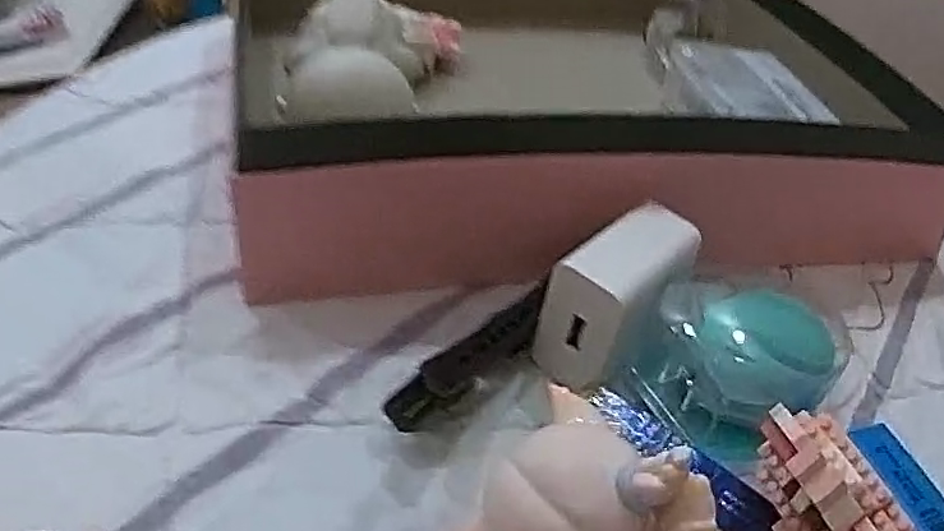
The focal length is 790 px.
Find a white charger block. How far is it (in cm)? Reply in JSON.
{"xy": [609, 281], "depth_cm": 19.6}
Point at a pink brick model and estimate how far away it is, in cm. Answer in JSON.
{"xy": [843, 529], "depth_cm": 13.9}
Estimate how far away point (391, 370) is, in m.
0.217
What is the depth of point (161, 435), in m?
0.199
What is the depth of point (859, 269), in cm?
25.7
